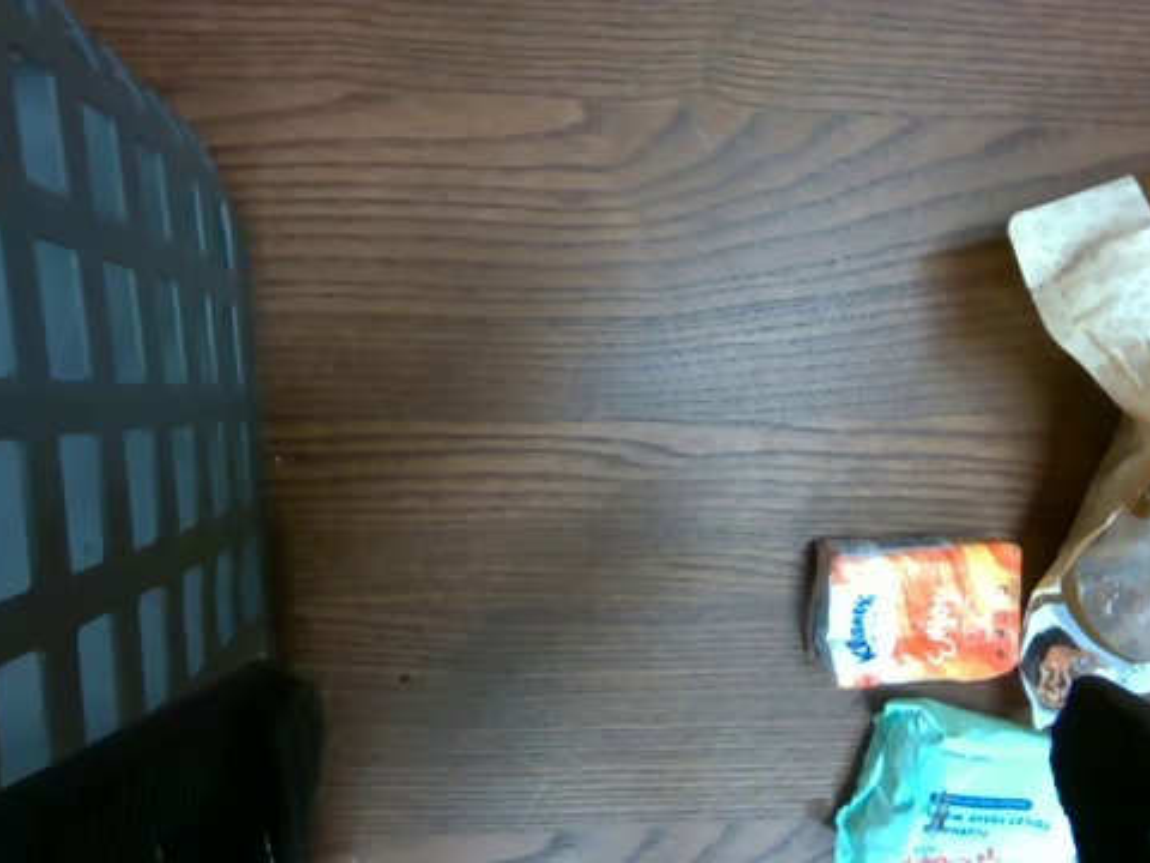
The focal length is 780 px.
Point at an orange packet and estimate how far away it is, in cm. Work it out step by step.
Pixel: (914, 598)
Edges: (808, 612), (1019, 612)
Size in the image = 1019 - 808 = 211 px
Actual size ≈ 7.9 cm
Distance from the camera = focal length * actual size / size in the image = 780 * 7.9 / 211 = 29.2 cm
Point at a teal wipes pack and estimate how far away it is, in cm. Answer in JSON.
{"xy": [952, 804], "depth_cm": 29.4}
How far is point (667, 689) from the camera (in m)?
0.309
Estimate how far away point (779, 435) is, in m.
0.309
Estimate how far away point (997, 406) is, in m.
0.318
